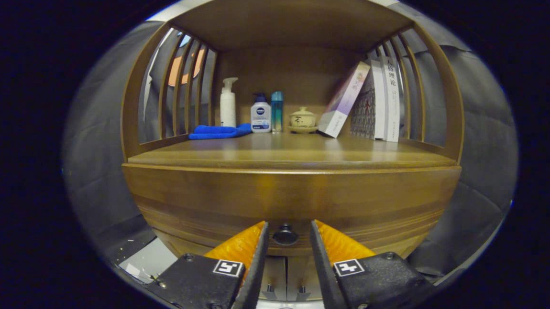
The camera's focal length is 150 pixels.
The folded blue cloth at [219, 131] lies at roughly 35.5 cm from the camera.
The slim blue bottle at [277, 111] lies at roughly 44.0 cm from the camera.
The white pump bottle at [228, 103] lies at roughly 40.1 cm from the camera.
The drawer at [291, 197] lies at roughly 13.1 cm from the camera.
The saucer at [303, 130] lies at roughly 39.9 cm from the camera.
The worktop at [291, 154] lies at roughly 16.4 cm from the camera.
